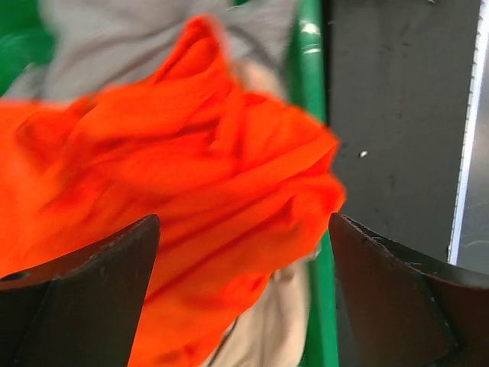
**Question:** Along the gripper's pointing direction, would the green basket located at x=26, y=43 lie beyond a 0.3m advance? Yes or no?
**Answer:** No

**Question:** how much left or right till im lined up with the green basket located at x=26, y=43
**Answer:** 17cm left

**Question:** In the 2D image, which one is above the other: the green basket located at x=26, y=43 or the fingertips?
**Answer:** The green basket located at x=26, y=43

